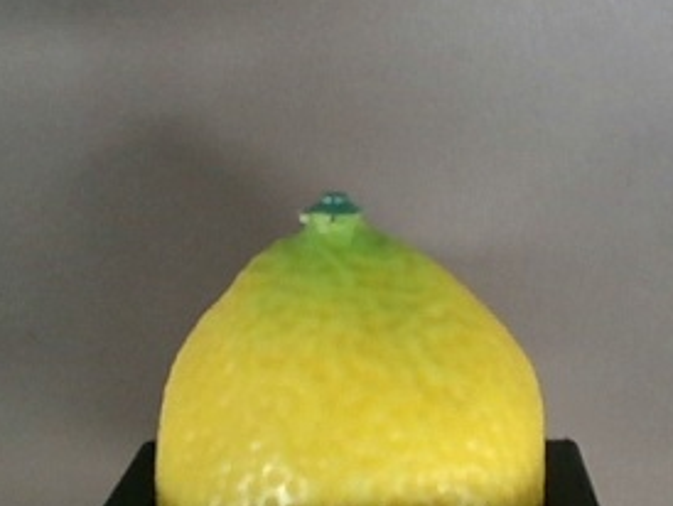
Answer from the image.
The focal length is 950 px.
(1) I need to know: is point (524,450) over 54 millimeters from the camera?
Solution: yes
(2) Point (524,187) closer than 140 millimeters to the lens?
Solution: no
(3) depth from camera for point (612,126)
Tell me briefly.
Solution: Looking through the camera, point (612,126) is about 216 millimeters away.
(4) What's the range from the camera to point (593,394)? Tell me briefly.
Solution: The camera sees point (593,394) at a depth of 241 millimeters.
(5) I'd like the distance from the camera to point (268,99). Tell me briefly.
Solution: The picture puts point (268,99) at a depth of 218 millimeters.
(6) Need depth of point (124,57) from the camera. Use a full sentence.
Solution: From where the picture was taken, point (124,57) is about 216 millimeters away.
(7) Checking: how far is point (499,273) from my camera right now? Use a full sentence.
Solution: From the viewpoint of this photo, point (499,273) is 230 millimeters away.
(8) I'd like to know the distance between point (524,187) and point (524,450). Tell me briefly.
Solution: Straight-line distance, point (524,187) to point (524,450): 102 millimeters.
